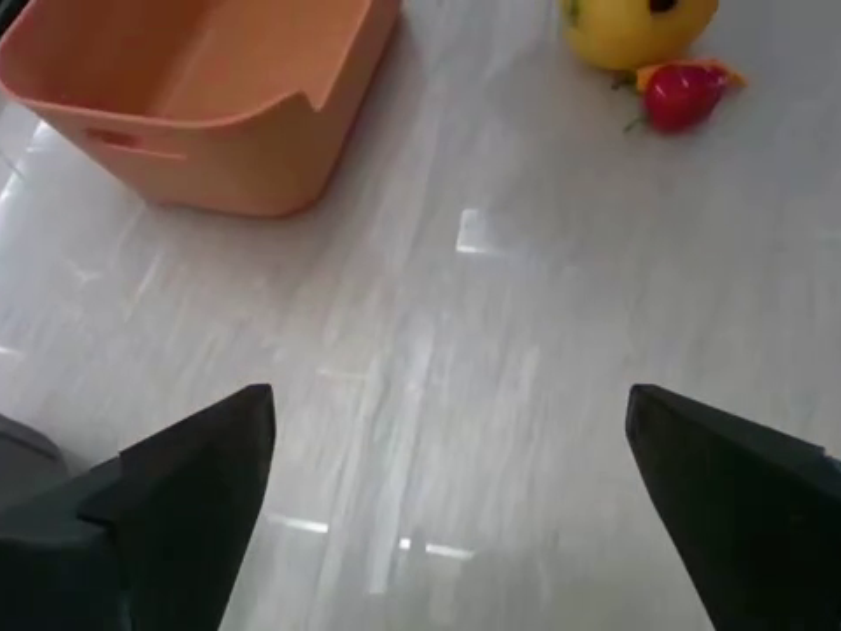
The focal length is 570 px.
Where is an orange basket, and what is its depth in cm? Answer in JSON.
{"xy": [188, 88], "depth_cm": 32.8}
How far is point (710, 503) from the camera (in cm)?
8.3
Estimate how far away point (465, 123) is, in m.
0.293
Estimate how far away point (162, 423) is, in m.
0.246
